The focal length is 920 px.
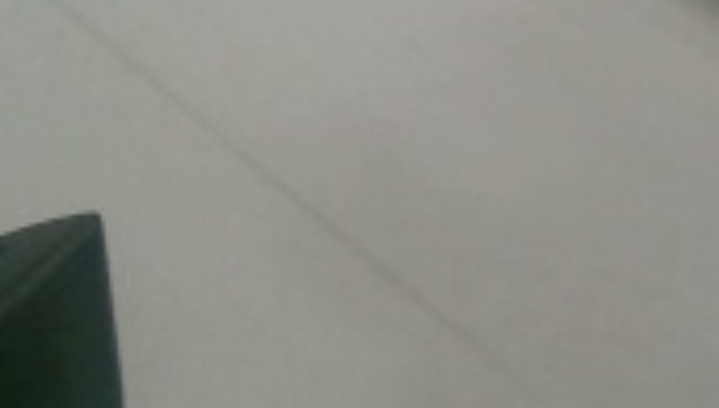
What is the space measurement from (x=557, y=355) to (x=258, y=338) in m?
0.07

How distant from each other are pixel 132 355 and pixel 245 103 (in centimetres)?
7.2

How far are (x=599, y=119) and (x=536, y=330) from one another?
0.06 m

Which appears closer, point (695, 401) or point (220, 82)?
point (695, 401)

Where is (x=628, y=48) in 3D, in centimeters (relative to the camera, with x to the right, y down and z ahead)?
(7.1, -4.1, 23.5)

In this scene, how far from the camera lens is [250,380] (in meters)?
0.21

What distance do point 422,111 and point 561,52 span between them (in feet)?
0.13

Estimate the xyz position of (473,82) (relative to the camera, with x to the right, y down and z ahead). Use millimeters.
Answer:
(30, -32, 238)

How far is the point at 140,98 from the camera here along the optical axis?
0.835 feet

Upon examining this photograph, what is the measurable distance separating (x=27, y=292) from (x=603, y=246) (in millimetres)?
155

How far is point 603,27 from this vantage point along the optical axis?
239mm

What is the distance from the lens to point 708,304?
7.79 inches

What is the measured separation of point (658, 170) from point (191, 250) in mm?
115

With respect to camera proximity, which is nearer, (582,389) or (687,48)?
(582,389)

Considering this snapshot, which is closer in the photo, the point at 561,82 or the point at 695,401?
the point at 695,401

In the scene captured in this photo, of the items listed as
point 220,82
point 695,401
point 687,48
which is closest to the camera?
point 695,401

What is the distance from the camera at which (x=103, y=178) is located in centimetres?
24.4

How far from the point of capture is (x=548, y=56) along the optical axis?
0.24m

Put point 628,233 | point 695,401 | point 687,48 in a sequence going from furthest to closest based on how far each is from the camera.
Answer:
point 687,48 > point 628,233 > point 695,401

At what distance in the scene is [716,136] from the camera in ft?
0.71

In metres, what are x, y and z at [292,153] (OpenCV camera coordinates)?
(-0.016, -0.013, 0.237)

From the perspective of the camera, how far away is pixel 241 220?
0.23 meters

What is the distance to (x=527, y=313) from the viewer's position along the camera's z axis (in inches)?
8.06
